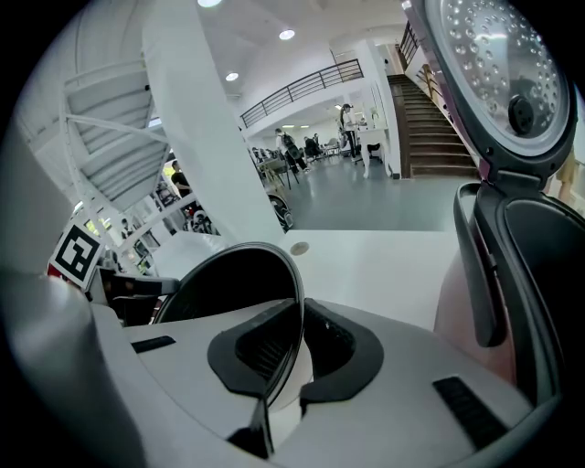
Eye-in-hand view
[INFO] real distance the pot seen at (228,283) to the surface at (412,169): 249.1 cm
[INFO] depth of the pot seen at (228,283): 17.2 cm
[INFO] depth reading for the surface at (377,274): 25.8 cm
